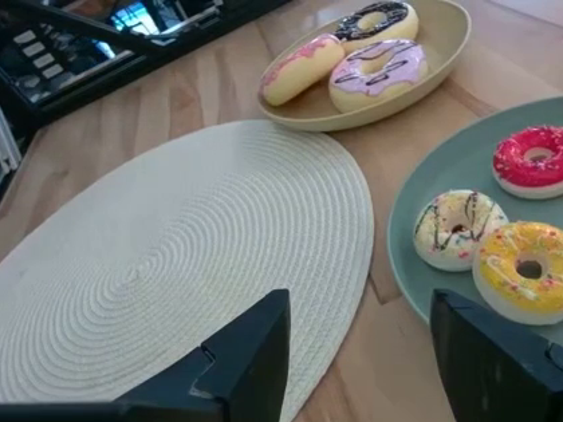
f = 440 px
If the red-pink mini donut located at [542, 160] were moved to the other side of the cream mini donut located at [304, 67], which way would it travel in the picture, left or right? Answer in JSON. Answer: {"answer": "left"}
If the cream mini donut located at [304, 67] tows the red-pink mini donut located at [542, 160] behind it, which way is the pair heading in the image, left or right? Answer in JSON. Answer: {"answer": "left"}
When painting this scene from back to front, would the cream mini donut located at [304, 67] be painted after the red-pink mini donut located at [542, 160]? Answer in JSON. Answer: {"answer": "no"}
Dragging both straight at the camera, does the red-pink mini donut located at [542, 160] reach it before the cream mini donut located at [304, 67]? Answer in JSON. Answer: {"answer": "yes"}
